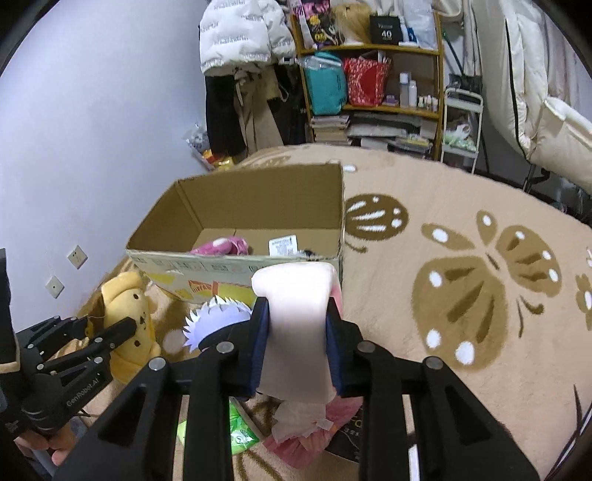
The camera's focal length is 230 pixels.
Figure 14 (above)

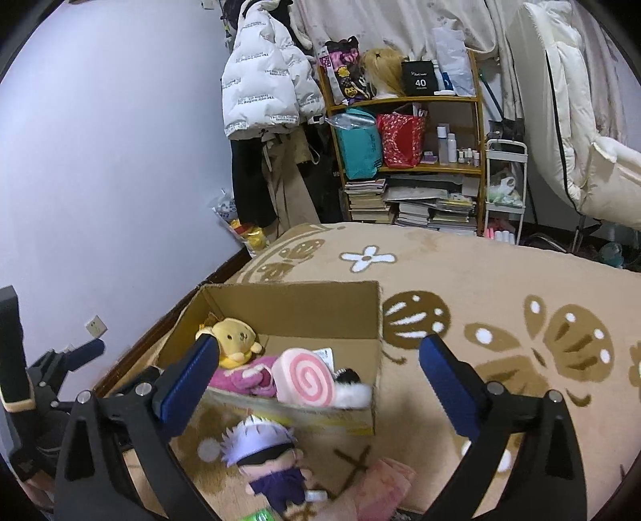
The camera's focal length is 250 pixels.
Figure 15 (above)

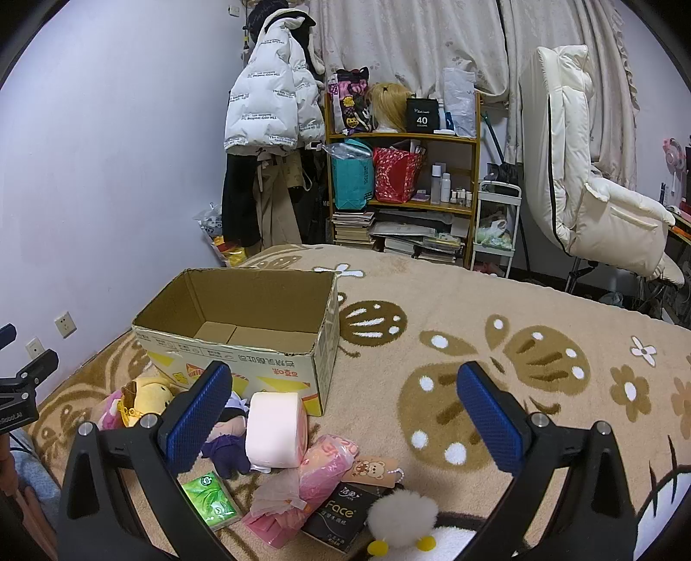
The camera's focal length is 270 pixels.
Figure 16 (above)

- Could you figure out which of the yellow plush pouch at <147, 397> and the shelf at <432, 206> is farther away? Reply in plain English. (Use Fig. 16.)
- The shelf is further.
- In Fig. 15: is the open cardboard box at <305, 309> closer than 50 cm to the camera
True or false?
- true
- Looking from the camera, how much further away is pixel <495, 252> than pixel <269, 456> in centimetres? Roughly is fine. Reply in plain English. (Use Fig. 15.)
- By about 23 cm.
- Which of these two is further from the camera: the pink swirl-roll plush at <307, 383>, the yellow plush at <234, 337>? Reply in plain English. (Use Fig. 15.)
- I'd go with the yellow plush.
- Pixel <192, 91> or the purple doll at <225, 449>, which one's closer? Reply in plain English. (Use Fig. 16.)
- The purple doll at <225, 449> sits closer.
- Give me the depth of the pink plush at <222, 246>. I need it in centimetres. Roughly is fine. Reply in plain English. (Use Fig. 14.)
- Maybe 26 cm.
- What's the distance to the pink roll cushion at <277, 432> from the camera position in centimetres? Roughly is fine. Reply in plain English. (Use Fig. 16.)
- Close to 22 cm.
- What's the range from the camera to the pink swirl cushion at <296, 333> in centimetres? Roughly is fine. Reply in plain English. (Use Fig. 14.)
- The camera is 10 cm from the pink swirl cushion at <296, 333>.
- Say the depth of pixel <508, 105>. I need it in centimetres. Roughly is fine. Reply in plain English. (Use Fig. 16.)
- Its depth is about 87 cm.
